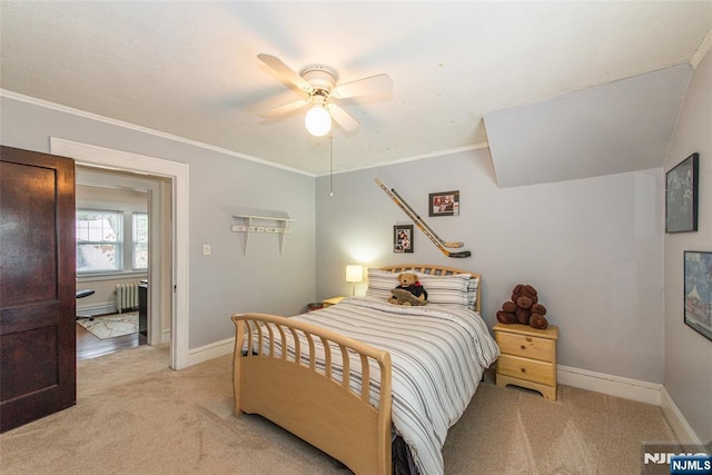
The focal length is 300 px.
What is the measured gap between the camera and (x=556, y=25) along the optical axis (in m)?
1.52

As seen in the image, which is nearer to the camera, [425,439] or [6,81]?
[425,439]

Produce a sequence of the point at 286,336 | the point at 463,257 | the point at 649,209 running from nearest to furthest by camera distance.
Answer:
the point at 286,336 → the point at 649,209 → the point at 463,257

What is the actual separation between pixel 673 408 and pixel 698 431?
48cm

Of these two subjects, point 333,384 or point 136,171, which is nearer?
point 333,384

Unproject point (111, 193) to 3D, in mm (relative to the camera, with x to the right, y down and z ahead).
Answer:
(-4771, -869, 5855)

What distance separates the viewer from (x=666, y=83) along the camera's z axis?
79.9 inches

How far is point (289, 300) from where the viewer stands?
439 centimetres

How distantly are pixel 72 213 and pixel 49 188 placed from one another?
0.77 ft

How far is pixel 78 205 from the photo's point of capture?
5.68 metres

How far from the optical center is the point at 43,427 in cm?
220

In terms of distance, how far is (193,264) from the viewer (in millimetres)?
3322

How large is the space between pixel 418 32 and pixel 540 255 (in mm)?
2473

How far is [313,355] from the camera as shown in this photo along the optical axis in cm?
185

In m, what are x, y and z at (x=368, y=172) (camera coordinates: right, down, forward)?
(0.18, -0.91, 4.24)

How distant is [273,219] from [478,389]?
3043mm

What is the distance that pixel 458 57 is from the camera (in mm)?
1793

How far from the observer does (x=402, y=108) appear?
248cm

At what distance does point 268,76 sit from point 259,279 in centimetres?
268

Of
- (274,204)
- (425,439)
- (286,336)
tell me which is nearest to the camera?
(425,439)

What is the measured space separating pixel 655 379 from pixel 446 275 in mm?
1928

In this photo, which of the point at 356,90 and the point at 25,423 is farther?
the point at 25,423

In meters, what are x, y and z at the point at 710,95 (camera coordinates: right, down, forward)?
(1.99, -0.80, 1.69)
